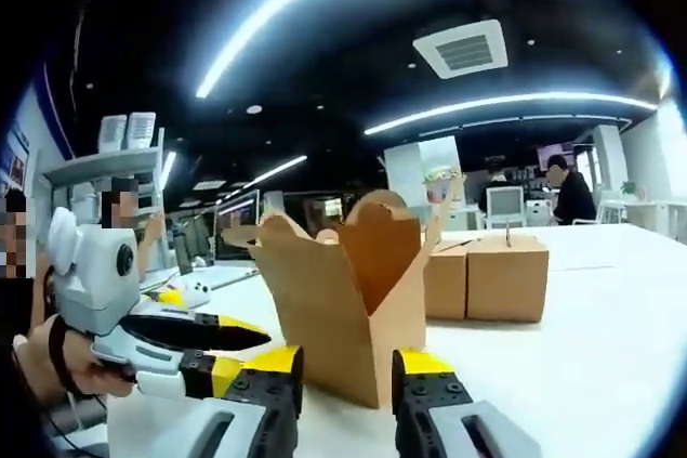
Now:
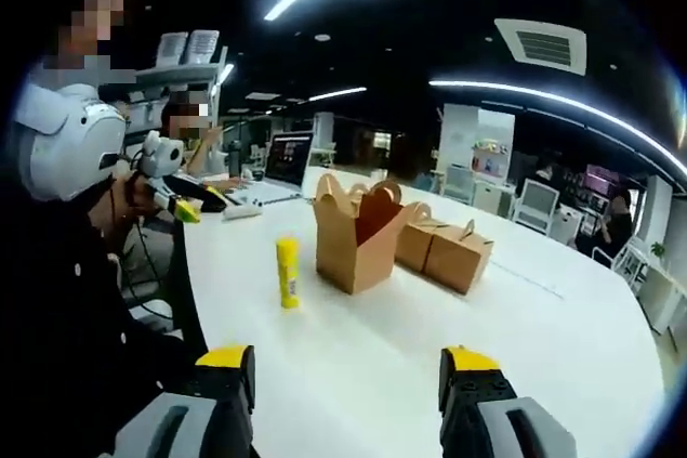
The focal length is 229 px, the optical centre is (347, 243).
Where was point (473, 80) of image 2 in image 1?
[405, 116]
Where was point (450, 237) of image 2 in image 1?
[493, 248]
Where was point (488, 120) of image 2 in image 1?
[430, 151]
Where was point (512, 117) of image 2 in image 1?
[452, 138]
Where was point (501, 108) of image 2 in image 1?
[439, 135]
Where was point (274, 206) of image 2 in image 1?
[226, 290]
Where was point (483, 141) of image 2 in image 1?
[431, 172]
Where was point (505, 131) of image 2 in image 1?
[450, 155]
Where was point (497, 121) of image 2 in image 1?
[439, 148]
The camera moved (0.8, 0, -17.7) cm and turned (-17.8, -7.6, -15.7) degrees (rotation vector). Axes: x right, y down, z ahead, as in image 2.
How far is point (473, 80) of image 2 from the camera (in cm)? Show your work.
Match in image 1: (405, 116)
Lens distortion: too large to triangulate
Depth ~ 265.5 cm
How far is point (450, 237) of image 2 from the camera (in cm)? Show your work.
Match in image 1: (493, 248)
Lens distortion: too large to triangulate
Depth ~ 36.3 cm
